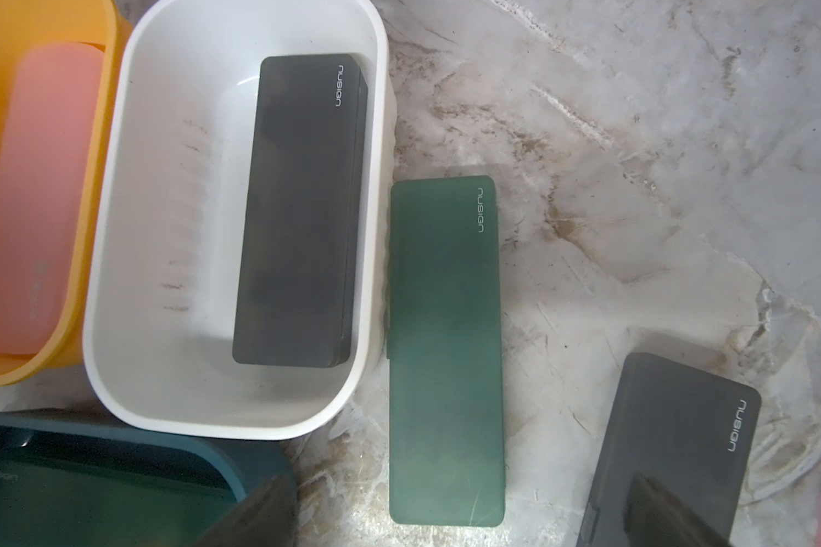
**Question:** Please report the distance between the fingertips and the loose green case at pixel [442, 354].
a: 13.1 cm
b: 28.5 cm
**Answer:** a: 13.1 cm

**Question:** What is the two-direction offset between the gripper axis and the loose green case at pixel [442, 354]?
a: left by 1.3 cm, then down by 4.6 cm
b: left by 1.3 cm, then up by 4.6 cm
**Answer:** a: left by 1.3 cm, then down by 4.6 cm

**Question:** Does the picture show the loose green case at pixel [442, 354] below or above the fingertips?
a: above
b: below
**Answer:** a: above

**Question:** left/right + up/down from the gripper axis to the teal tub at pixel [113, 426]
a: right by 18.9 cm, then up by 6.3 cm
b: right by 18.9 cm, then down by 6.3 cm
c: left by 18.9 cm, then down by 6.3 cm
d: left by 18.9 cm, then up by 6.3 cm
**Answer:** c: left by 18.9 cm, then down by 6.3 cm

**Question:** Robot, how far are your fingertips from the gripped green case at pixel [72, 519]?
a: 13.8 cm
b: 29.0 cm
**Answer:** b: 29.0 cm

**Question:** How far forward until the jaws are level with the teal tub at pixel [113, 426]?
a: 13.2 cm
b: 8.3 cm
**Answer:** b: 8.3 cm

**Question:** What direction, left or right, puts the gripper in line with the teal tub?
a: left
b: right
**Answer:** a: left

